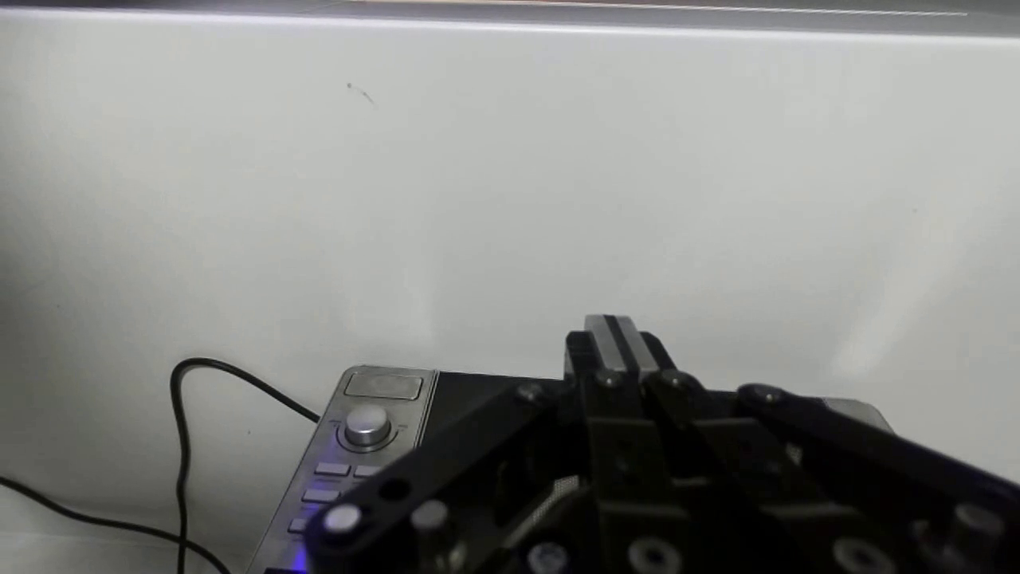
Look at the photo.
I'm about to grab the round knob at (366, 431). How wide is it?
Looks like 0.031 m.

